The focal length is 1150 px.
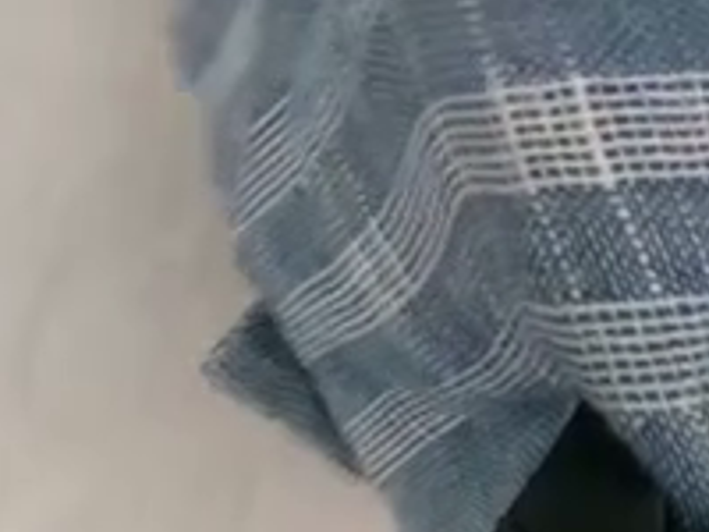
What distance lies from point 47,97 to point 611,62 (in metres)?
0.239

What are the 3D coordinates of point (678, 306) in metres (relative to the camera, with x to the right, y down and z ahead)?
(0.025, 0.003, 0.087)

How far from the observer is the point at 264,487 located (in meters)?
0.296

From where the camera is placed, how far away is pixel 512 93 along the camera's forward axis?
9.1 cm

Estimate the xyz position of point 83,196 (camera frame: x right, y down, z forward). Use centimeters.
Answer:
(-6.6, -1.8, 30.4)

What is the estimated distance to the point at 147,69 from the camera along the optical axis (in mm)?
305

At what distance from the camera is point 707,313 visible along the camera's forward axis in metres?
0.087

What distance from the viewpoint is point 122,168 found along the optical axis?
0.996 feet

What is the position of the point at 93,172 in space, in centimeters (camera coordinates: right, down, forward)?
(-6.4, -2.4, 30.4)

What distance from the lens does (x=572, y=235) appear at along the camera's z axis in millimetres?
89

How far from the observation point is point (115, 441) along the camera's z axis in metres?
0.299

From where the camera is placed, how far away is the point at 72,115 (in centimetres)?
30.6

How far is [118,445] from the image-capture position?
0.982 feet
